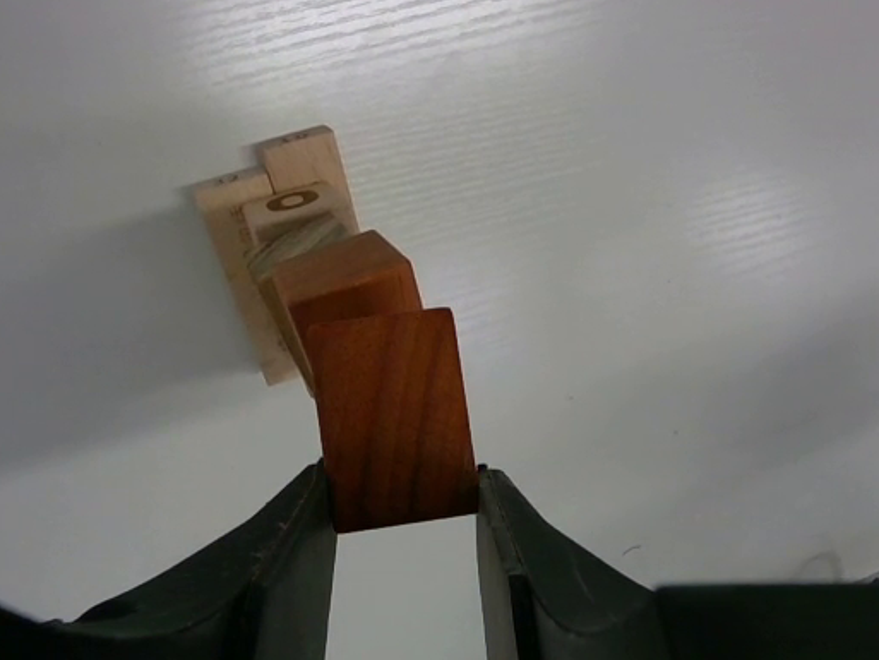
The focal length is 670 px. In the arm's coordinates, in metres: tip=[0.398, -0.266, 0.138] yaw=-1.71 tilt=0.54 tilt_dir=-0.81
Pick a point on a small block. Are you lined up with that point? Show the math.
Small block: at (389, 383)
Where the gripper would land: (406, 476)
Gap right in the image ~ -0.002 m
Gap up in the image ~ 0.023 m
Image right, in the arm's axes = (cos(yaw), sin(yaw)) = (cos(-1.71), sin(-1.71)) = (-0.139, -0.990)
Image up, in the arm's axes = (-sin(yaw), cos(yaw)) = (0.990, -0.139)
Move = gap right * image right + gap up * image up = -0.002 * (-0.139, -0.990) + 0.023 * (0.990, -0.139) = (0.023, -0.001) m
Goal = tip + move = (0.398, -0.266) + (0.023, -0.001) = (0.421, -0.267) m
Length of the move = sqrt(0.023**2 + (-0.001)**2) = 0.023 m
Lined up (within 0.02 m)? 0.023 >= 0.02, so no
